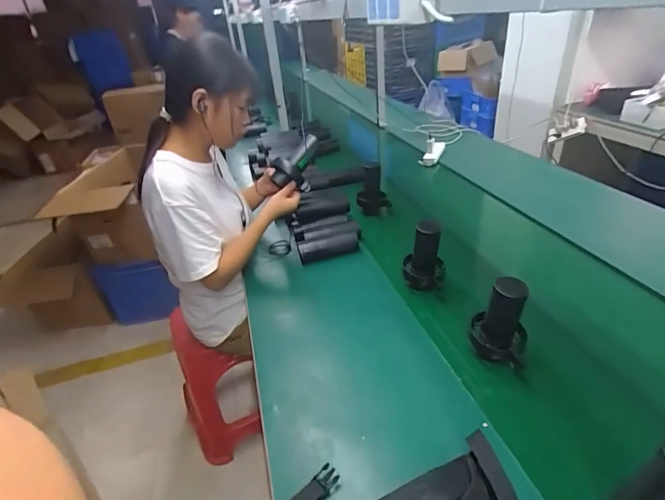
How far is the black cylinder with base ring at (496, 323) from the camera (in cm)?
67.1
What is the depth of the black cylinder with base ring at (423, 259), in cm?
85.6
